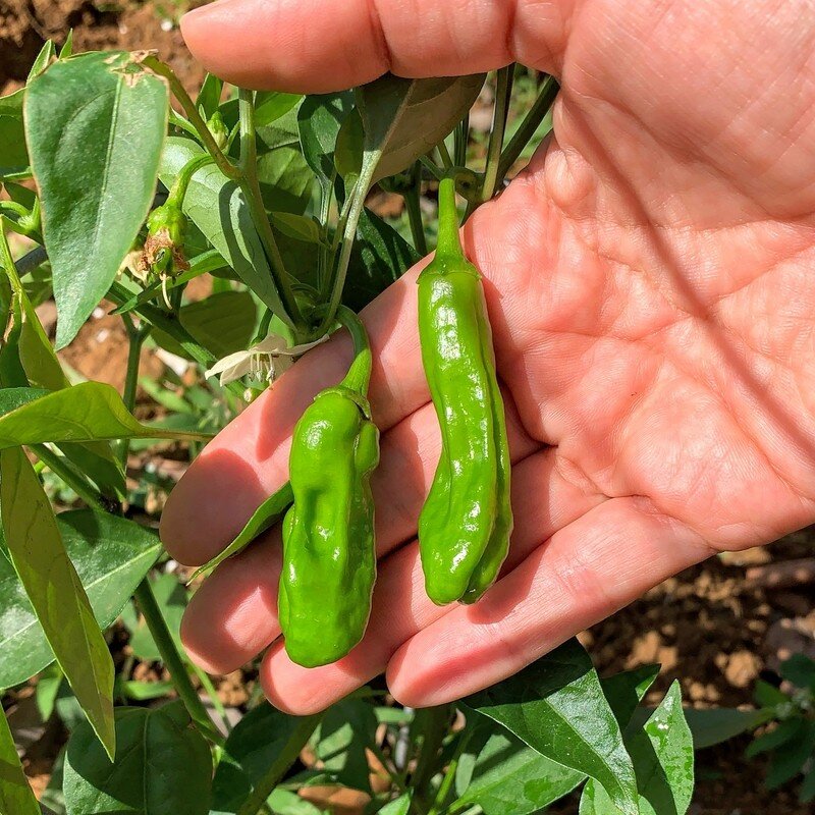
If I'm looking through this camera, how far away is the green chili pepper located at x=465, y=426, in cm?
about 28.5 cm

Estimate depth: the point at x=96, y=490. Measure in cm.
about 28.7 cm

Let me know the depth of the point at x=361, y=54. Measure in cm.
about 26.8 cm

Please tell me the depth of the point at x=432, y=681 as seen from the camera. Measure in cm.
about 28.9 cm

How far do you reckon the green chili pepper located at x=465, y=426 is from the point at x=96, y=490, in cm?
about 7.7 cm

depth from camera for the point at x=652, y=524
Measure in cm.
about 30.0 cm

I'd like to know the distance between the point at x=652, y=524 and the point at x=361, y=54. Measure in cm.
about 11.6 cm

